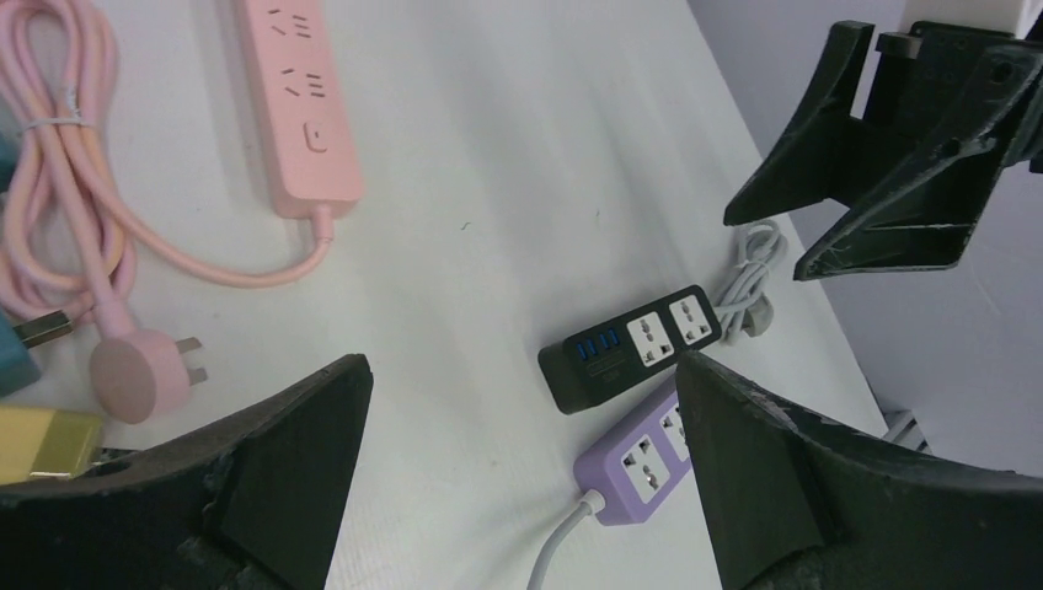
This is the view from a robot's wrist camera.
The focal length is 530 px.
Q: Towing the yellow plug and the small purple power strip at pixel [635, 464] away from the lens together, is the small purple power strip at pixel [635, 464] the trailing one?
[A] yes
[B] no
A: [B]
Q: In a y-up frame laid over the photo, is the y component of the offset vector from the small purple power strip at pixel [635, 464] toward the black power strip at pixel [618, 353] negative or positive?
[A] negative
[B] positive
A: [B]
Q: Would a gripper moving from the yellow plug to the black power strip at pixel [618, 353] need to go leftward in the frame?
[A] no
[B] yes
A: [A]
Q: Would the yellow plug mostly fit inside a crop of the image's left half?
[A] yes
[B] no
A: [A]
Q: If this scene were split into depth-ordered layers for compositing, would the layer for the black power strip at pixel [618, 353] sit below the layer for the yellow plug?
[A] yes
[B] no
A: [A]
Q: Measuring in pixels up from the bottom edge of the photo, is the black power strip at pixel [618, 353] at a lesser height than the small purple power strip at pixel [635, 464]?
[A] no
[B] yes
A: [A]
